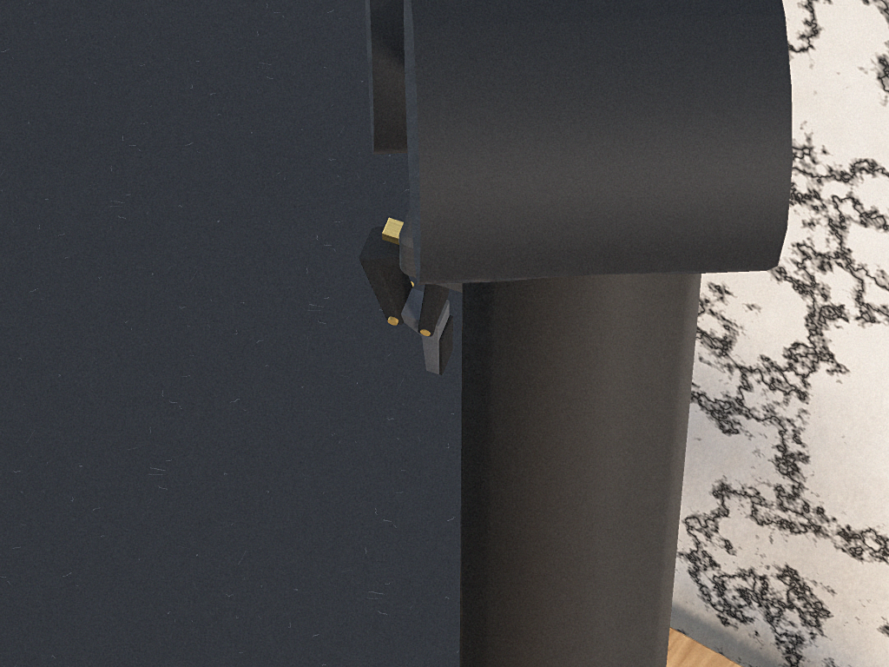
> Which one is more in the foreground, the point at (598, 195) or the point at (412, 582)?
A) the point at (598, 195)
B) the point at (412, 582)
A
> Is the point at (530, 538) nearer than 300 mm to the camera or not?
A) Yes
B) No
B
> The point at (850, 571) vs the point at (27, 49), which is nearer the lens?
A) the point at (27, 49)
B) the point at (850, 571)
B
